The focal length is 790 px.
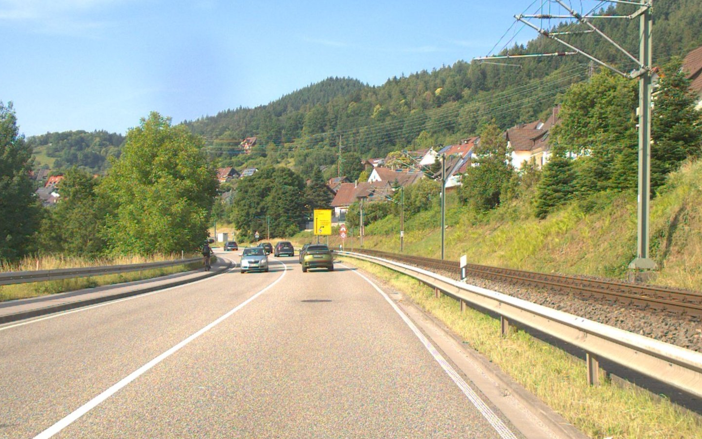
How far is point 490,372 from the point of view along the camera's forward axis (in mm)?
9652

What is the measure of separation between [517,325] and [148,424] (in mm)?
6968

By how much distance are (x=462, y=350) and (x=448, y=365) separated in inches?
67.9

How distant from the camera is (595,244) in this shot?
34.0 m

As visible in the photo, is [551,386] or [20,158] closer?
[551,386]

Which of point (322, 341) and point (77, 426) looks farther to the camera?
point (322, 341)

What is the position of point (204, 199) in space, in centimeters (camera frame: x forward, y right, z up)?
(6110, -1138, 150)

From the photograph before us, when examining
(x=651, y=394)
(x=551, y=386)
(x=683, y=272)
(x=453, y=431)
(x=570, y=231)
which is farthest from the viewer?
(x=570, y=231)

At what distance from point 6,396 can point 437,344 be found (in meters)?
6.46

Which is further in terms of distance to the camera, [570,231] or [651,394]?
[570,231]

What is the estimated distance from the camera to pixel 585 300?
13471 millimetres

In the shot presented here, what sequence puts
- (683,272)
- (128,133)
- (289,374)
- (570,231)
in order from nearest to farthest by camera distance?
1. (289,374)
2. (683,272)
3. (570,231)
4. (128,133)

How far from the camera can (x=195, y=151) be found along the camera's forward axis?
5924 cm

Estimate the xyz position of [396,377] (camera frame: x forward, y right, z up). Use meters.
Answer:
(8.90, 0.51, -1.70)

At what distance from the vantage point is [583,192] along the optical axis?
144 ft

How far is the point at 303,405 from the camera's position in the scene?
7410mm

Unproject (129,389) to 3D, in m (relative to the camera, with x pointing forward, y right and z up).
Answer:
(7.98, -2.26, -1.66)

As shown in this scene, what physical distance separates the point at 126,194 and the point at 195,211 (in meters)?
4.48

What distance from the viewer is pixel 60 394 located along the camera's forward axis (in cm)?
769

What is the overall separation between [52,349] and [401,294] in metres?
13.6

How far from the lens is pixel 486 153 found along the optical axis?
7106 cm

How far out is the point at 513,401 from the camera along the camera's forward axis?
7.82 meters

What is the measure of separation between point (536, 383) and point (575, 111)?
221ft
